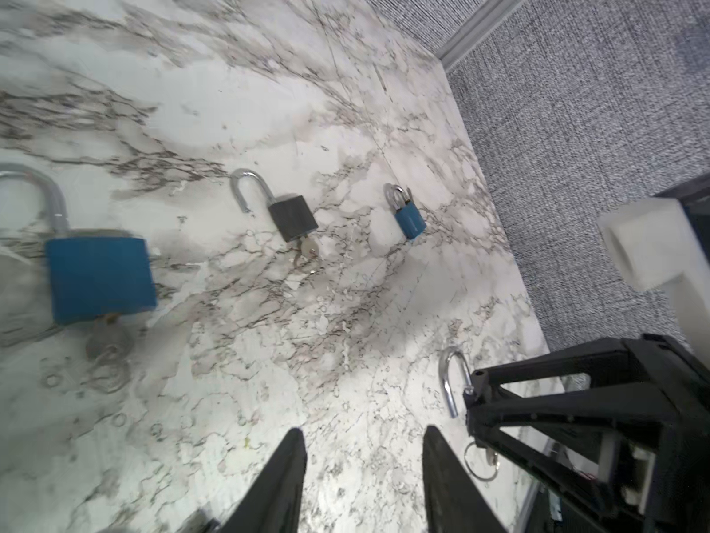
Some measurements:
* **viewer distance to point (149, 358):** 15.5 centimeters
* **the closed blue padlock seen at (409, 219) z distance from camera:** 34.5 centimeters
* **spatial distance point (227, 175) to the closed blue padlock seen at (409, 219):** 20.1 centimeters
